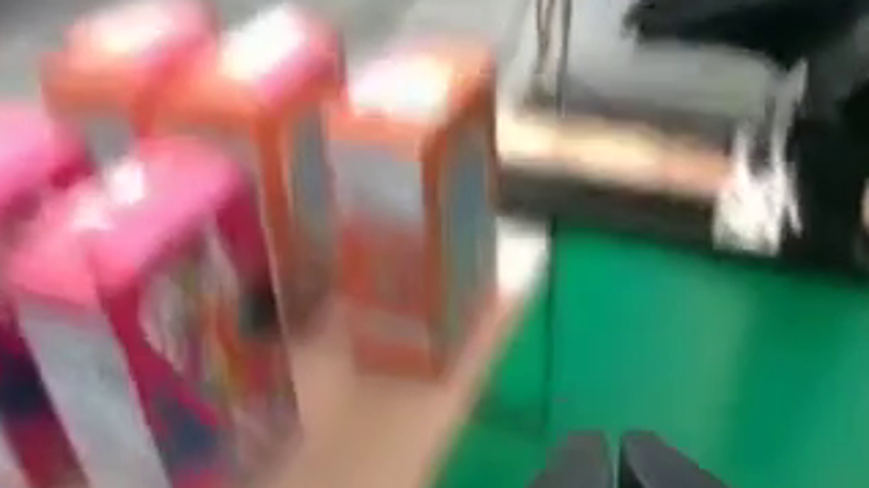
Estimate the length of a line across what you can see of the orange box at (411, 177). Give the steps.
Real size ~ 13.6 cm
Opposite edges: (411, 47), (411, 374)
Size in the image = 374 - 47 = 327 px
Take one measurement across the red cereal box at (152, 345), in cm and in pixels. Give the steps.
Real size ~ 7.9 cm
Opposite edges: (42, 367), (277, 322)
Size in the image = sqrt((277 - 42)**2 + (367 - 322)**2) = 239 px
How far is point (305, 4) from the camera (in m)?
3.338
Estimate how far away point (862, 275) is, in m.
0.713
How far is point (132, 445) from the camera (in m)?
0.281
